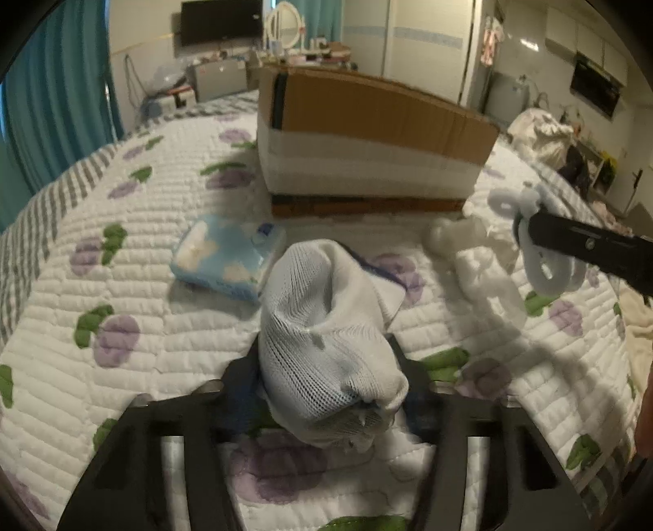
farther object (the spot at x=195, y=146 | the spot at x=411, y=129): the spot at x=195, y=146
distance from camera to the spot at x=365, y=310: 9.3 cm
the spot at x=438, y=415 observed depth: 6.3 cm
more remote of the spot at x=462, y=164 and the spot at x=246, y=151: the spot at x=246, y=151
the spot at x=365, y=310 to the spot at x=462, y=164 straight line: 18.8 cm
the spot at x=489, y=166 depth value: 32.8 cm
